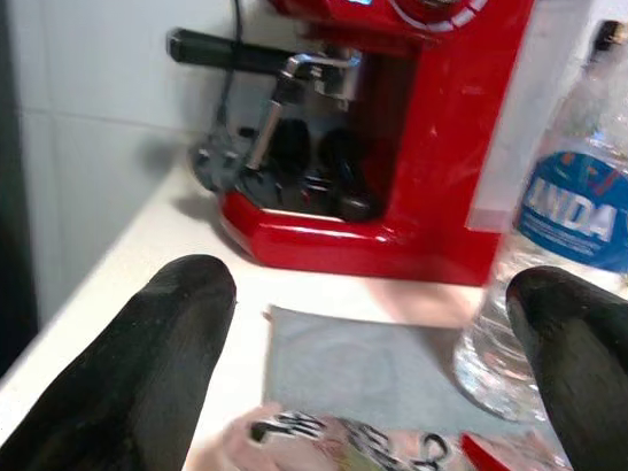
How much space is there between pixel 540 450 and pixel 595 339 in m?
0.15

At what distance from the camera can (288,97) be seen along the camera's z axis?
1.093 feet

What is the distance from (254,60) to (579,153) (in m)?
0.28

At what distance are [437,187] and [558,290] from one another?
280 millimetres

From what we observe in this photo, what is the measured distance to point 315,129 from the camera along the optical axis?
20.68 inches

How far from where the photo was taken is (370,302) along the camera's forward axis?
351 mm

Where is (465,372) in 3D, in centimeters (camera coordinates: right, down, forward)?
(8.8, 7.9, 26.8)

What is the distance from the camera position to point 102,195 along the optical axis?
594 mm

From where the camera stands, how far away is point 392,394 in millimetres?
267

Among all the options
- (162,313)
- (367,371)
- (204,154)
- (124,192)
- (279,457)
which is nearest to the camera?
(162,313)

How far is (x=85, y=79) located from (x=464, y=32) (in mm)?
421

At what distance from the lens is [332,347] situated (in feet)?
0.97

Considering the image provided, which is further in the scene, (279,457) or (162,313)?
(279,457)

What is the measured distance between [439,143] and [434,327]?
0.441ft

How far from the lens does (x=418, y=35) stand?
300 millimetres

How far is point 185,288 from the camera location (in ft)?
0.27

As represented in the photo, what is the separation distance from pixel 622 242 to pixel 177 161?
1.613 feet

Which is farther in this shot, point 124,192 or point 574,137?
point 124,192

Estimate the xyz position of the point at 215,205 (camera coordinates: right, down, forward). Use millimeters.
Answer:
(-98, -30, 472)

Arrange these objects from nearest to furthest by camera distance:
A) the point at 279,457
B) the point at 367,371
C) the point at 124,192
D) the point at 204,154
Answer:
1. the point at 279,457
2. the point at 367,371
3. the point at 204,154
4. the point at 124,192

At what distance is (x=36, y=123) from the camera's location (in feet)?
1.79

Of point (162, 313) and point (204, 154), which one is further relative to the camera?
point (204, 154)

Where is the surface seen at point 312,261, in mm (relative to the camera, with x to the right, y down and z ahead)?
(-1, 21, 376)
